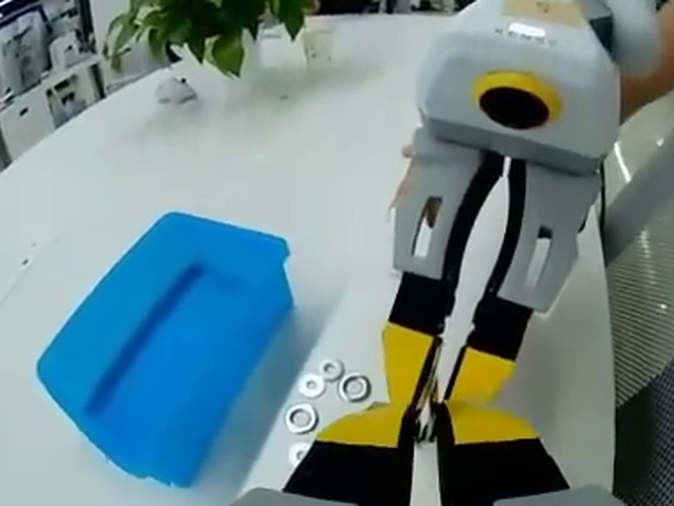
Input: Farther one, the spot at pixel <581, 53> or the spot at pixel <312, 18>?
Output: The spot at pixel <312, 18>.
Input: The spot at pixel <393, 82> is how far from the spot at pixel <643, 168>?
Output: ~18.9 in.
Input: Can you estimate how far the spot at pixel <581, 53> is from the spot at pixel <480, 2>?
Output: ~1.4 in.
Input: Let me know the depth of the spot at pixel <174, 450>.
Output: ~6.3 in.
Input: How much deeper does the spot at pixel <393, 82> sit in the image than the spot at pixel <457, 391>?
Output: ~19.5 in.
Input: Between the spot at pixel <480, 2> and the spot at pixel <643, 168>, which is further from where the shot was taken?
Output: The spot at pixel <643, 168>.
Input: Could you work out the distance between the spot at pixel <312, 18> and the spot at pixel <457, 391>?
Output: ~71.6 in.
